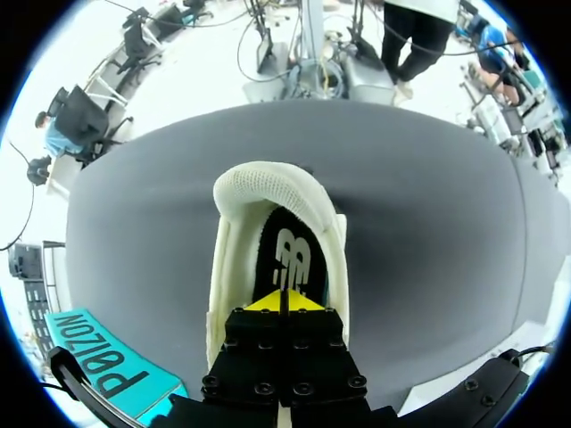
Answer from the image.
The nearer to the camera, of the point at (268,82) and the white logo @ (290,254), is the white logo @ (290,254).
The image puts the point at (153,85) at a depth of 140 centimetres.
The point at (343,145) sits 18 centimetres from the camera.
The z-distance from the camera to the point at (404,324) is 15 centimetres.
By my estimate, the point at (446,201) is 16 centimetres from the camera.
Going straight from the point at (153,85) to the point at (343,145) covers 258 centimetres.
